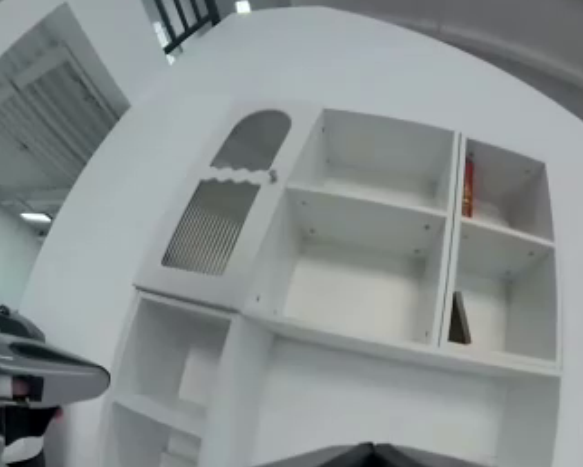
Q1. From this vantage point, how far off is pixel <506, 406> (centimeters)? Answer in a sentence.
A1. In this image, the depth of pixel <506, 406> is roughly 46.5 cm.

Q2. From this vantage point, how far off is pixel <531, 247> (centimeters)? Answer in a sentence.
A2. In this image, the depth of pixel <531, 247> is roughly 49.5 cm.

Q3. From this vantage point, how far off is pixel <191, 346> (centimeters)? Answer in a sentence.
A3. In this image, the depth of pixel <191, 346> is roughly 79.9 cm.

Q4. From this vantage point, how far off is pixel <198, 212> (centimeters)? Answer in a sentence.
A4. In this image, the depth of pixel <198, 212> is roughly 69.8 cm.

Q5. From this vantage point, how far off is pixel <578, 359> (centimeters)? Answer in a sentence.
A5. In this image, the depth of pixel <578, 359> is roughly 46.2 cm.

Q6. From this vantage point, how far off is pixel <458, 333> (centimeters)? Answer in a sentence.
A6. In this image, the depth of pixel <458, 333> is roughly 42.5 cm.

